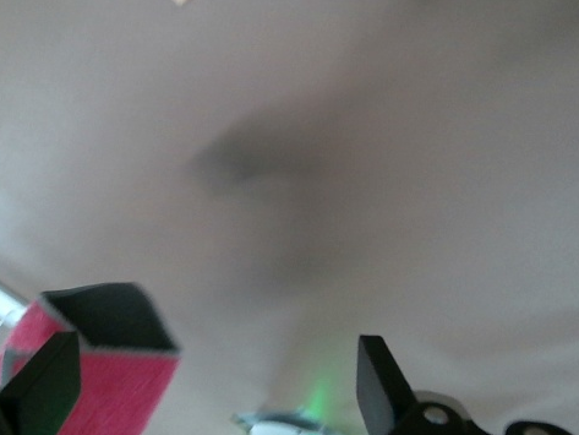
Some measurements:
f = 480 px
If I want the jaws centered on the cloth near (103,396) vertically in the wrist view, how far up or down do I go? Use centimetres. Spell it out.
Down by five centimetres.
Operator check: the cloth near (103,396) left or right of TCP?
Left.
